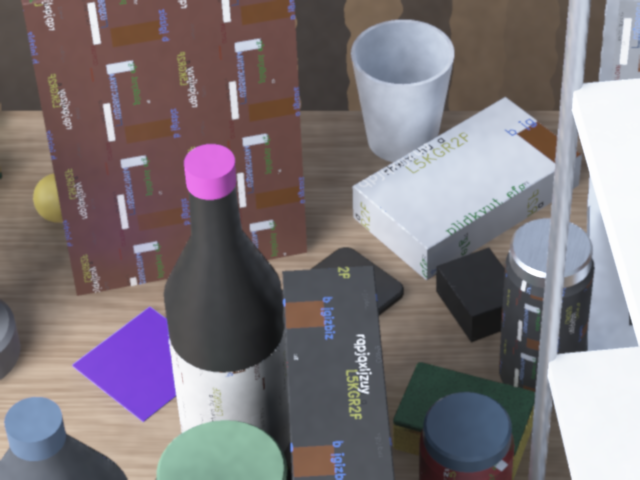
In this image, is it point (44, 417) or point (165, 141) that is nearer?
point (44, 417)

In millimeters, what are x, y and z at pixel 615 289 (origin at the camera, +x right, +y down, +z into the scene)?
(226, 38, 1405)

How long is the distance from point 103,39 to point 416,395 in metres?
0.33

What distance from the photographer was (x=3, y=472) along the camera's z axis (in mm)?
975

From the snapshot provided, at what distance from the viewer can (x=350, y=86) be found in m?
1.88

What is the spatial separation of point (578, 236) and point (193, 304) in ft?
0.94

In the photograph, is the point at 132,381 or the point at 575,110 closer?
the point at 575,110

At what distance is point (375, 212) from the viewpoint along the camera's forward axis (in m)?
1.45

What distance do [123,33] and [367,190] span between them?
27.8cm

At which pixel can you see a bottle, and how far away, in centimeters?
(226, 311), 114.8 centimeters

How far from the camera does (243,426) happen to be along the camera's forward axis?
1.17 meters

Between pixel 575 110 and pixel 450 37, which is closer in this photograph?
pixel 575 110

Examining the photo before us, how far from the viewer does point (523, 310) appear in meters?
1.28

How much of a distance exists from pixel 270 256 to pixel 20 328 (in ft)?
0.66

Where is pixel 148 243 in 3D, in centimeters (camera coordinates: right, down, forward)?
(-13.1, 0.3, 141.0)

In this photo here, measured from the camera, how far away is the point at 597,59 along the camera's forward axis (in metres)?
1.84

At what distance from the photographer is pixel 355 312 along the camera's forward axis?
112.0 cm

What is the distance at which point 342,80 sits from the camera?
6.154 ft
